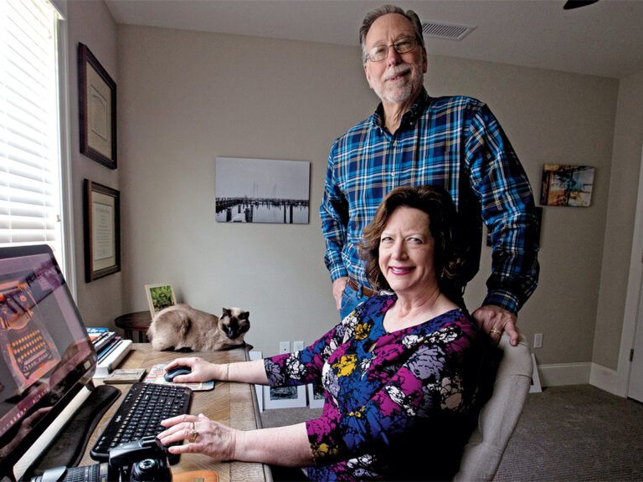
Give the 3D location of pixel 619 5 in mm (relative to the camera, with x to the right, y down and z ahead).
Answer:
(1776, -1403, 2059)

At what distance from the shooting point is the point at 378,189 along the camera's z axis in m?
1.35

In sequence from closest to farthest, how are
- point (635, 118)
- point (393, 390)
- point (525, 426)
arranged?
1. point (393, 390)
2. point (525, 426)
3. point (635, 118)

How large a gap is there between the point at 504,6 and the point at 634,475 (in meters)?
2.87

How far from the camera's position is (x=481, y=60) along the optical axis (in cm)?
275

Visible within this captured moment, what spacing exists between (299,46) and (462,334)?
94.6 inches

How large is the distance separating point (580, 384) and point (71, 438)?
3.90 meters

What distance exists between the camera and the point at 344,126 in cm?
262

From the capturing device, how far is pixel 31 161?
1.27m

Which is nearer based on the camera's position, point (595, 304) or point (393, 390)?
point (393, 390)

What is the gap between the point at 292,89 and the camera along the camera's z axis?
2.52m

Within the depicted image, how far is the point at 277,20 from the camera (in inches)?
88.1

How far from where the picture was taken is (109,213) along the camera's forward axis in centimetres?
206

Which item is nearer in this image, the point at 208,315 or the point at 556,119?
the point at 208,315

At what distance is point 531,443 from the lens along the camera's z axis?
2240 mm

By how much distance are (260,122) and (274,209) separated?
643 mm

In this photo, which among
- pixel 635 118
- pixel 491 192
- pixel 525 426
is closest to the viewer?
pixel 491 192

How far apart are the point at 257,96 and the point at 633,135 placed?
125 inches

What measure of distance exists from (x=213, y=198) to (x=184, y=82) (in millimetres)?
828

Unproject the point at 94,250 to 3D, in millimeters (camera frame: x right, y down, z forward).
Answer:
(-1210, 52, 1785)

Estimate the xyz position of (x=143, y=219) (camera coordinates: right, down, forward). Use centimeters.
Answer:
(-125, -15, 237)

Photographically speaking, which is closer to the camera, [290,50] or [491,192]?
[491,192]

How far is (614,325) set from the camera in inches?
120
